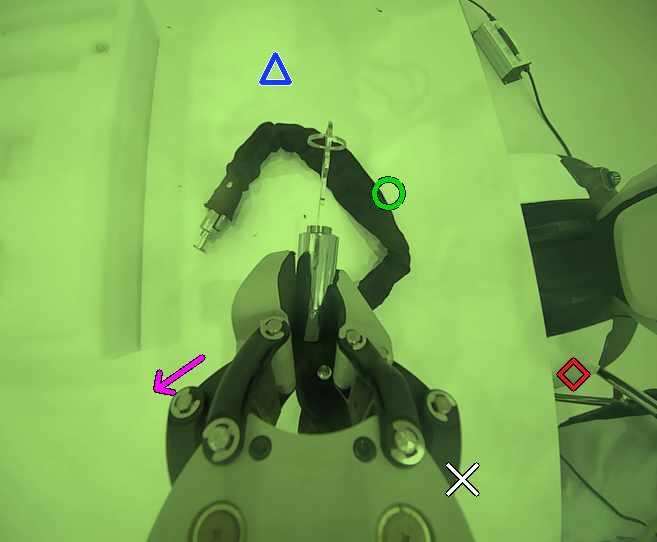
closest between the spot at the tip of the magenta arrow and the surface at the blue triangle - the spot at the tip of the magenta arrow
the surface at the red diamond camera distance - 506 mm
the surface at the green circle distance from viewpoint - 233 mm
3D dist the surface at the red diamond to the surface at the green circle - 652 mm
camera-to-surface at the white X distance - 213 mm
